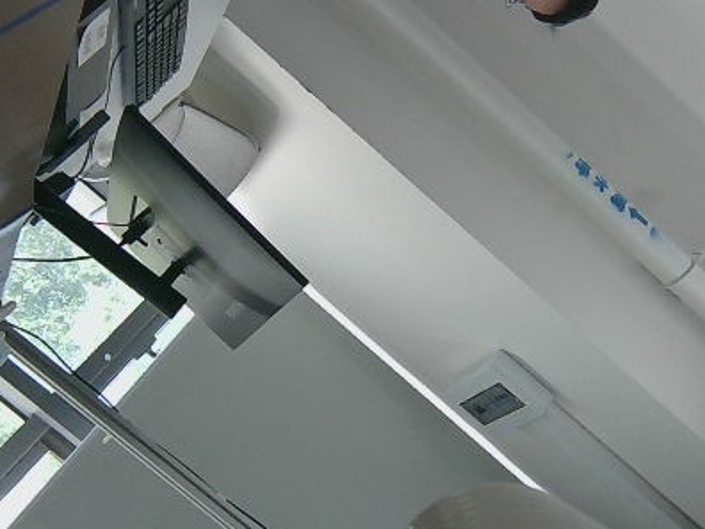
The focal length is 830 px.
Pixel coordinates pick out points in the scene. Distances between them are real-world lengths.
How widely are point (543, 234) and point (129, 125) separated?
1.74 m

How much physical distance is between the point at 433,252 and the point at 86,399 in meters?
1.44

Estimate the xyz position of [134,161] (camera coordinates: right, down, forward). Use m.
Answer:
(-0.293, -0.138, 1.114)

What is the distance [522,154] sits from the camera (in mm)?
2589

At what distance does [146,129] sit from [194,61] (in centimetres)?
74.8

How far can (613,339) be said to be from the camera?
2.51m

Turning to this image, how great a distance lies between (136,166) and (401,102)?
59.85 inches

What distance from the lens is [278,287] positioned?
109.7 cm

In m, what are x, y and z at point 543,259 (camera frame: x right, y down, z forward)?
(0.578, -0.015, 2.518)

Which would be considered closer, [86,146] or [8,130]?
[8,130]

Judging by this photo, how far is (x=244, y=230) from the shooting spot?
104.3 cm

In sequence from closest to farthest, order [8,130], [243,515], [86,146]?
[8,130] < [243,515] < [86,146]

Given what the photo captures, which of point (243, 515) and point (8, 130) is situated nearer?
point (8, 130)

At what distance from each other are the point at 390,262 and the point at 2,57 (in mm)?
2030

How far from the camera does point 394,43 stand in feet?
8.37

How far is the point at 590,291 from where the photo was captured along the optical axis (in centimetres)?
254.1

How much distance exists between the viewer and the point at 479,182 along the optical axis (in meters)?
2.53

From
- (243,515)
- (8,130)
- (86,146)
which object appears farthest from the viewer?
(86,146)

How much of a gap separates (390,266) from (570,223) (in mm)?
583

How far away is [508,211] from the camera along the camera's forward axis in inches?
99.68

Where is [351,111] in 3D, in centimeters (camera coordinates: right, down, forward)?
(-0.3, -44.8, 245.3)

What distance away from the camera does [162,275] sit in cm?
126.4
